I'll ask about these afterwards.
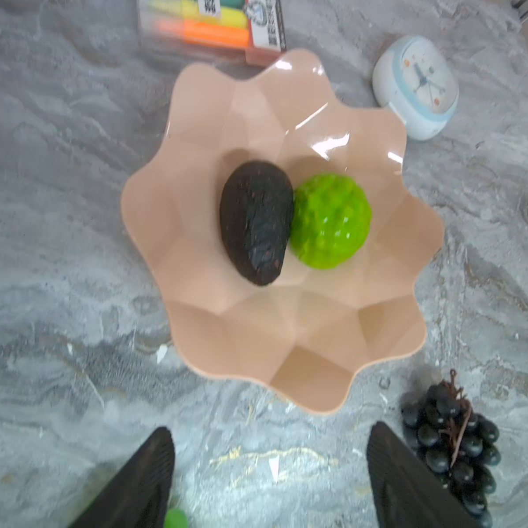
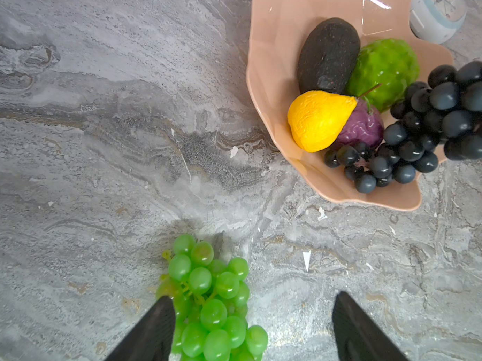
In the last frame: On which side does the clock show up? right
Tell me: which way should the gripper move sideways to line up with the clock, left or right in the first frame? right
